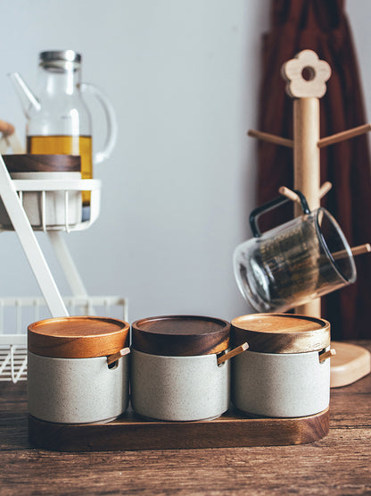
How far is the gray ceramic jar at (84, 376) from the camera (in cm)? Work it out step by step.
Edge pixels: (78, 316), (78, 424)
Physical span ≈ 13.2 cm
Span in the image = 424 - 316 = 108 px
Focal length ≈ 570 px
Distance = focal length · physical span / span in the image = 570 · 13.2 / 108 = 69.7 cm
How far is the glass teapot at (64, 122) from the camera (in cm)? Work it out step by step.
Edge pixels: (80, 55), (80, 174)
Physical span ≈ 20.5 cm
Span in the image = 174 - 55 = 119 px
Distance = focal length · physical span / span in the image = 570 · 20.5 / 119 = 98.2 cm
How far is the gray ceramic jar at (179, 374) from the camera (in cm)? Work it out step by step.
Edge pixels: (179, 315), (179, 421)
Physical span ≈ 13.2 cm
Span in the image = 421 - 315 = 106 px
Distance = focal length · physical span / span in the image = 570 · 13.2 / 106 = 71.0 cm
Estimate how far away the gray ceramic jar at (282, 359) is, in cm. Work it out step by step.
Edge pixels: (282, 314), (282, 417)
Physical span ≈ 13.3 cm
Span in the image = 417 - 314 = 103 px
Distance = focal length · physical span / span in the image = 570 · 13.3 / 103 = 73.6 cm
